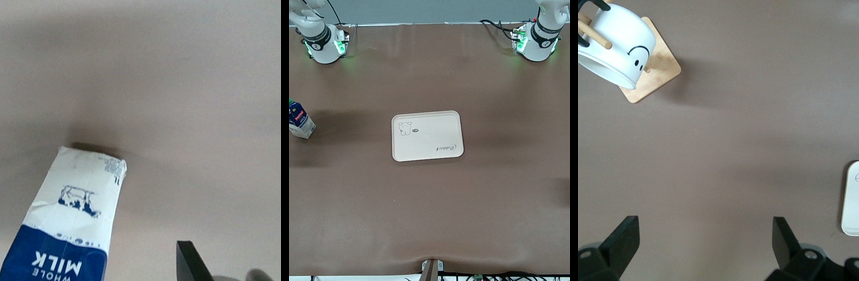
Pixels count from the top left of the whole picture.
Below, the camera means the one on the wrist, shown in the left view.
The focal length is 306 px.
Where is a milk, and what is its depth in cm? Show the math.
Location: (77, 214)
Opposite edges: (18, 232), (107, 255)
Span in pixels = √((107 − 18)² + (255 − 232)²) = 92 px
Physical span ≈ 6.0 cm
Depth = focal length × physical span / span in pixels = 306 × 6.0 / 92 = 20.0 cm
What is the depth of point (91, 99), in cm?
30.9
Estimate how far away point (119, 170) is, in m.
0.302
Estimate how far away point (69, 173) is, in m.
0.268
